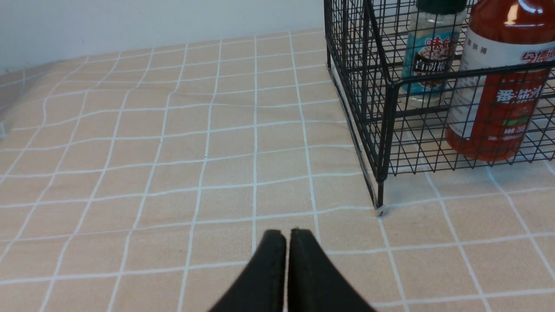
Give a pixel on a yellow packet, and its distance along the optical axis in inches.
I can't answer that: there isn't a yellow packet in the photo.
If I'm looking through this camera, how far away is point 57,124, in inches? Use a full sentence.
Point 57,124 is at a depth of 16.7 inches.
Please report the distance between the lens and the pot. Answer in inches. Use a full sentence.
I don't see the pot anywhere in the frame.
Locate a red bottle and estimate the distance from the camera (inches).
499,86, 8.9 inches
